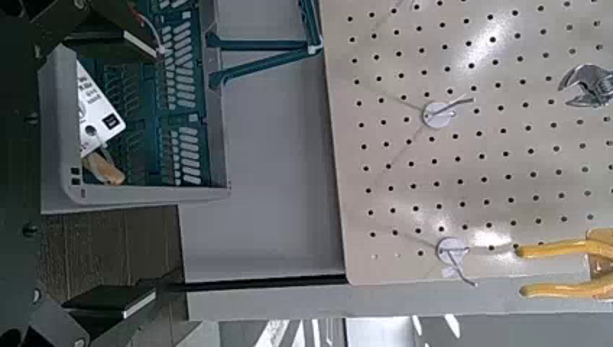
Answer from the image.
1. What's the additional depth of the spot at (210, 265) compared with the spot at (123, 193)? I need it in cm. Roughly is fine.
about 32 centimeters
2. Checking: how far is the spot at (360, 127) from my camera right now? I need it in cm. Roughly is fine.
about 41 centimeters
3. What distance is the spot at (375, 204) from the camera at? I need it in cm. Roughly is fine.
about 41 centimeters
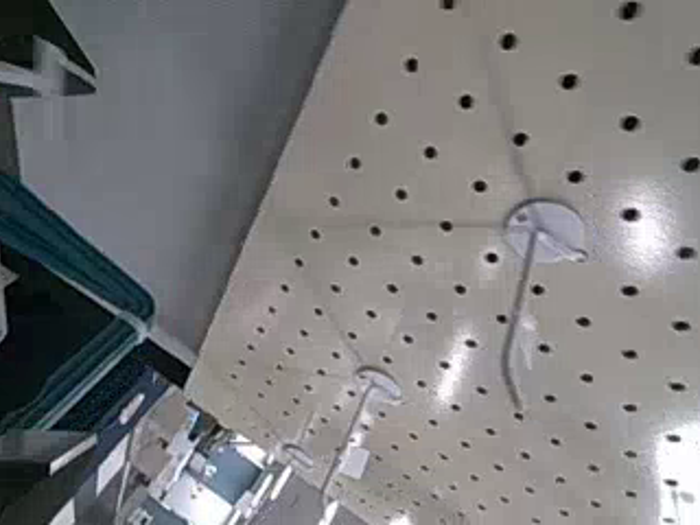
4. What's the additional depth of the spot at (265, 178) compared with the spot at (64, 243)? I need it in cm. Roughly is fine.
about 11 centimeters
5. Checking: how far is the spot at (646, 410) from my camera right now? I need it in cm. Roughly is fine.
about 27 centimeters
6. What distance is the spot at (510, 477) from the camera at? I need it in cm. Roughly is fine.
about 35 centimeters
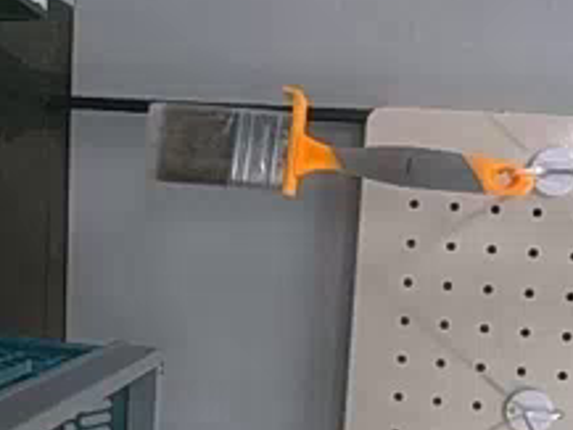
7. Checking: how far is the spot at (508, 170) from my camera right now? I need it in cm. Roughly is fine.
about 32 centimeters
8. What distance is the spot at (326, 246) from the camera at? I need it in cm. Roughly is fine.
about 46 centimeters
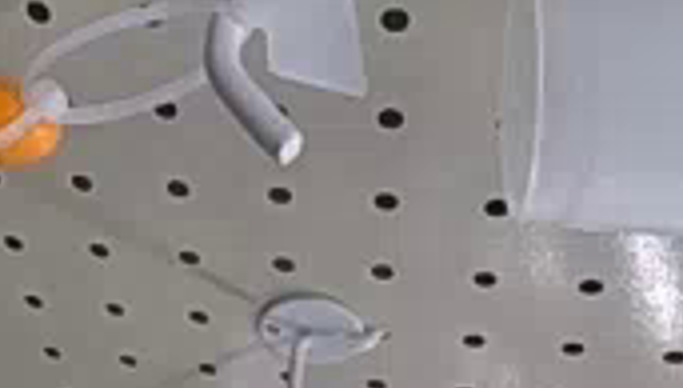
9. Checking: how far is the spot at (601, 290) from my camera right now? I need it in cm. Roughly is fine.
about 26 centimeters
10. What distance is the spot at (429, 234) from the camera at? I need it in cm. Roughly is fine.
about 25 centimeters
